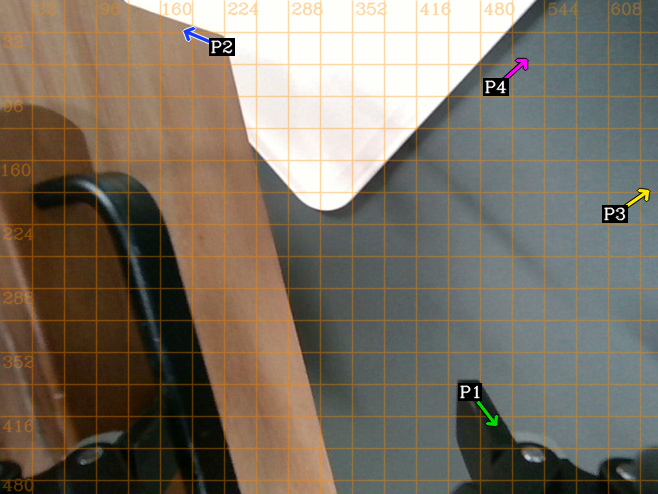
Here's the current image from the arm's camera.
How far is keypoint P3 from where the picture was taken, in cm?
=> Roughly 27.8 cm
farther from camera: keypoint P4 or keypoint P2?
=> Keypoint P4
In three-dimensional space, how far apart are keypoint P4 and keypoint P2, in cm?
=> Roughly 22.2 cm
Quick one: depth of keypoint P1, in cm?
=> Roughly 11.0 cm
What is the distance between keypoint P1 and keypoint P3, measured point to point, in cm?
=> Roughly 25.0 cm
